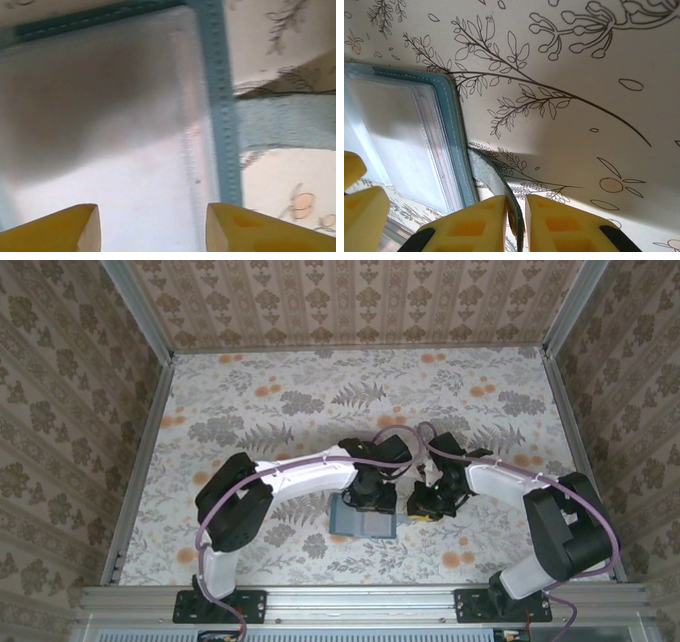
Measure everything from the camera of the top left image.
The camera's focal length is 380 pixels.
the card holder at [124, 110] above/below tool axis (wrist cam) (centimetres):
up 1.1
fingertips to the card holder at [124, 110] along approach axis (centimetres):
3.4
